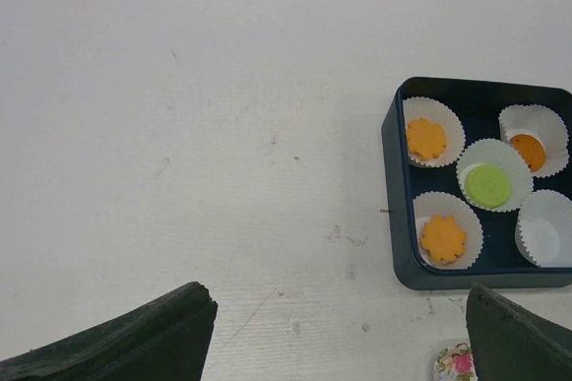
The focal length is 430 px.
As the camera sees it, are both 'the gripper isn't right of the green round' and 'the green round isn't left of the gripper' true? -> Yes.
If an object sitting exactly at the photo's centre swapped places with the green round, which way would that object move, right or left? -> Right.
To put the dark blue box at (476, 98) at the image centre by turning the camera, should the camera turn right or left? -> Right.
